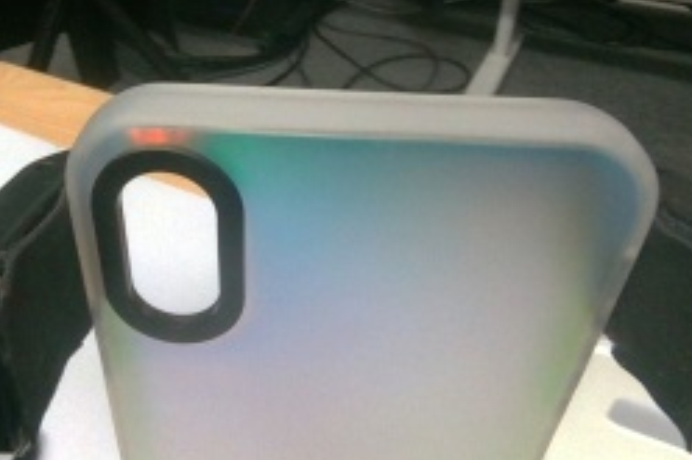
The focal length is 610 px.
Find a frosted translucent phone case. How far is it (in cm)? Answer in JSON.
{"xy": [355, 305], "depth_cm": 7.5}
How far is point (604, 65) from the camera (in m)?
1.627
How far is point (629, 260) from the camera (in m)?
0.072
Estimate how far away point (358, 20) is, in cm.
186.4
